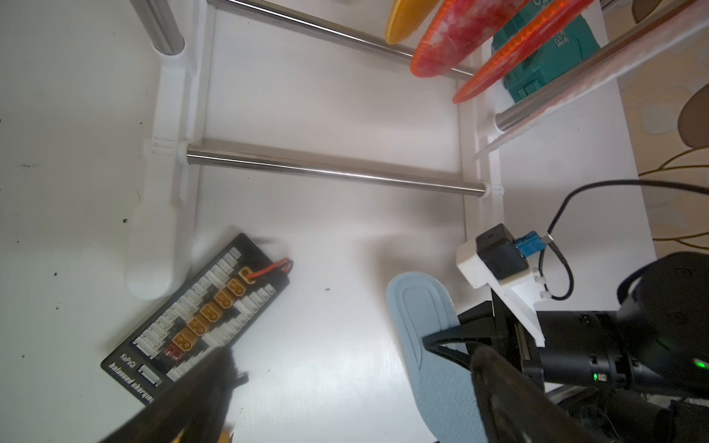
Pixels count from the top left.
To line the gripper up with the steel bar at pixel column 200, row 155, it should move 138 millimeters to the left and 36 millimeters up.
Moving straight along its axis, the tool tip reaches the level of the steel bar at pixel column 200, row 155 after 161 millimeters.
